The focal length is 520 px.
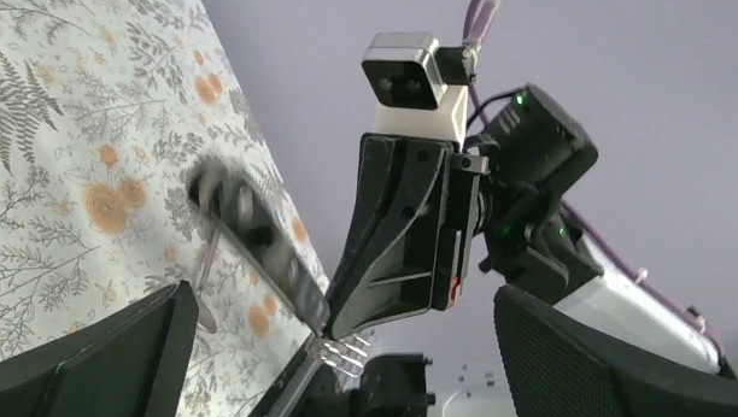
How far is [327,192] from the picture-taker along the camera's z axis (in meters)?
0.851

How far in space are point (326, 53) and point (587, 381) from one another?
767 millimetres

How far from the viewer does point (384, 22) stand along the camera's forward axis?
0.775 m

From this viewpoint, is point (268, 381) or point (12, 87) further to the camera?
point (268, 381)

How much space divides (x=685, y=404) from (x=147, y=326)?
0.100 meters

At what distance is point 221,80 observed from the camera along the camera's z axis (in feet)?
2.377

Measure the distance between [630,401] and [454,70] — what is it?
24.7 centimetres

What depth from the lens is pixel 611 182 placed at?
75.6cm

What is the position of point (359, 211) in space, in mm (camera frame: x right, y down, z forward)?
(-6, 2, 300)

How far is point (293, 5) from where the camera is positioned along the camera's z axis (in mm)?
793

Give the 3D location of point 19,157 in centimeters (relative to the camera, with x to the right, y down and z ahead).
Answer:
(-25.6, -3.8, 36.8)

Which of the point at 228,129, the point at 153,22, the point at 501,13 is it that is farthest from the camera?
the point at 501,13

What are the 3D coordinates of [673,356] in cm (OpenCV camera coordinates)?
(26.3, 12.8, 45.1)

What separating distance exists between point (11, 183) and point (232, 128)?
365mm

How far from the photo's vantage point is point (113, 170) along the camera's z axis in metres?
0.455

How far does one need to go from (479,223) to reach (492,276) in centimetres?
50.7

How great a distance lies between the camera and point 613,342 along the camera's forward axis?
0.321 feet

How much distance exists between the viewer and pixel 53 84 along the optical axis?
427 mm

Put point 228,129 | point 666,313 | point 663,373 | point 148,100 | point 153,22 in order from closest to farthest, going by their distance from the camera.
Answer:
point 663,373 < point 666,313 < point 148,100 < point 153,22 < point 228,129

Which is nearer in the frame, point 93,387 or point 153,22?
point 93,387

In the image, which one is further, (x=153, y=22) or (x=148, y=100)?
(x=153, y=22)

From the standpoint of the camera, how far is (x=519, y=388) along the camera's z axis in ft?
0.408

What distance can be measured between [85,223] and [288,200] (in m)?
0.397
